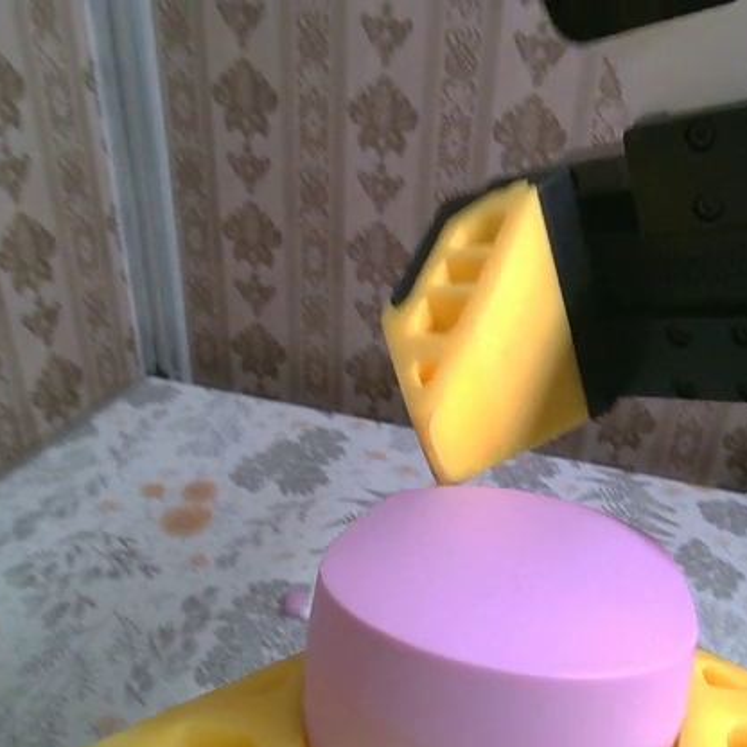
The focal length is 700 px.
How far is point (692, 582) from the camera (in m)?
0.572
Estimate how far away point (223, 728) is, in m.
0.069
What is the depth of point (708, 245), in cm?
15.4
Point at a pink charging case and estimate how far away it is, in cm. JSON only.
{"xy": [501, 656], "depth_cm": 5.6}
